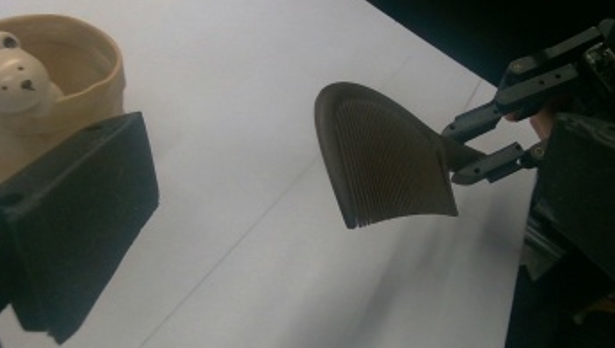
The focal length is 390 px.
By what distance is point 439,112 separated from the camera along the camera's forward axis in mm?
440

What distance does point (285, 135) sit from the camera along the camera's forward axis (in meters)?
0.336

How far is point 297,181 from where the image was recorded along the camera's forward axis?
312 mm

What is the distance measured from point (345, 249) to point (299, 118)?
0.430ft

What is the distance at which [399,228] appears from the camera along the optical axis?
318 mm

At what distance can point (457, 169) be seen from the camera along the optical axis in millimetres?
218

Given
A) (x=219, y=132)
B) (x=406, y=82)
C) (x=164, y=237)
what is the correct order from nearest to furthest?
(x=164, y=237) < (x=219, y=132) < (x=406, y=82)

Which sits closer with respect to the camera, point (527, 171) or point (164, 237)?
point (164, 237)

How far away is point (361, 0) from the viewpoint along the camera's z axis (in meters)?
0.534

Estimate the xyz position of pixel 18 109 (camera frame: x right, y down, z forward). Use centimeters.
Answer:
(-12.8, -2.9, 17.4)

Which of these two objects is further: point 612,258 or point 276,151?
point 276,151

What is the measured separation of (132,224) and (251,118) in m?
0.263

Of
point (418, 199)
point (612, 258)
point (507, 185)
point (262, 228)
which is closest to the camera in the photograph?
point (612, 258)

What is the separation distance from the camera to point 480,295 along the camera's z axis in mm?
306

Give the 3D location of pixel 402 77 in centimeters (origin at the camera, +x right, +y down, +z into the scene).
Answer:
(11.4, -11.6, 45.5)

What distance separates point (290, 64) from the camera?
1.297ft

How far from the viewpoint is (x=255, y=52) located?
1.277ft

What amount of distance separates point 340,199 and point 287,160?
0.214 meters

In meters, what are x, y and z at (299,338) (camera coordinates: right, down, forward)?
(-0.005, 0.101, 0.241)

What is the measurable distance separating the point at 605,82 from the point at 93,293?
10.24 inches

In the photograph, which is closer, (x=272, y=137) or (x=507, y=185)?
(x=272, y=137)

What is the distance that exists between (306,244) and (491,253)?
174mm

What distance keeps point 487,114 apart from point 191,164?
0.676 ft
